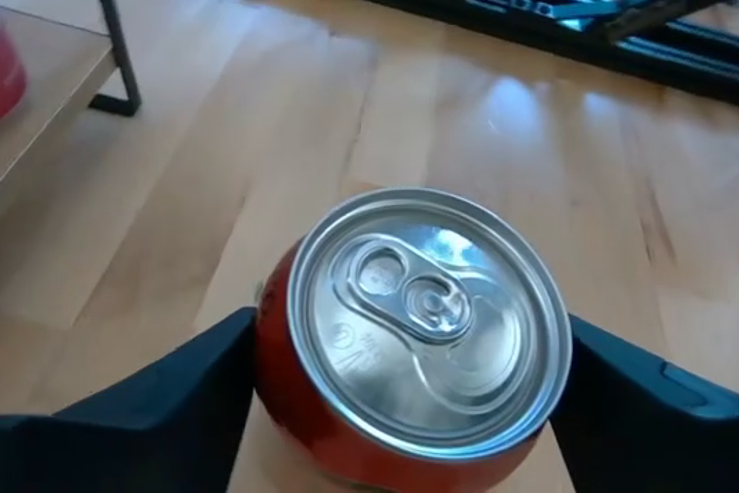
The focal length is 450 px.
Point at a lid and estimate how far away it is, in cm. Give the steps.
Location: (429, 324)
Edge pixels: (323, 218), (535, 430)
Apparent size = √((535 - 323)² + (430 - 218)²) = 300 px
Physical size ≈ 5.3 cm
Distance from the camera = focal length · physical size / apparent size = 450 · 5.3 / 300 = 8.0 cm
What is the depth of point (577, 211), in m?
0.27
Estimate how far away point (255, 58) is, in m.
0.30
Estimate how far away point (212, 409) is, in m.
0.07
